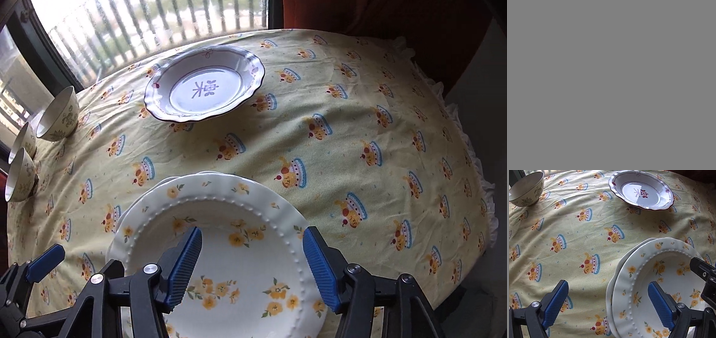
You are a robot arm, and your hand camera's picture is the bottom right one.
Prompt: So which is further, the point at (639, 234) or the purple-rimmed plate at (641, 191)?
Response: the purple-rimmed plate at (641, 191)

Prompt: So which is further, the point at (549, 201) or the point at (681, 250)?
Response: the point at (549, 201)

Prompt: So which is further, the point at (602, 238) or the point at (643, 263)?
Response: the point at (602, 238)

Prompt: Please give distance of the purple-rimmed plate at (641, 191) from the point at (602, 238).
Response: about 7.3 inches

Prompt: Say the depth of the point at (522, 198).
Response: about 7.1 inches

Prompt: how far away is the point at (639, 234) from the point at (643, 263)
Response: about 3.4 inches

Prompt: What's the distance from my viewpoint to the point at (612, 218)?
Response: about 9.5 inches

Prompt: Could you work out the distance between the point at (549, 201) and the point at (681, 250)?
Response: about 13.3 inches

